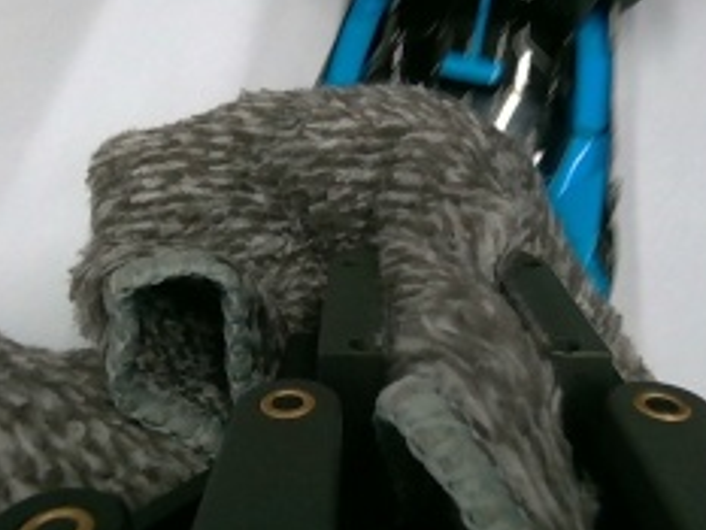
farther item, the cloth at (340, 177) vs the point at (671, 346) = the point at (671, 346)
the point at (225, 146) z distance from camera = 101 mm
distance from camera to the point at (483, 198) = 94 mm
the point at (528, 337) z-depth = 80 mm
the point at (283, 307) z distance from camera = 97 mm
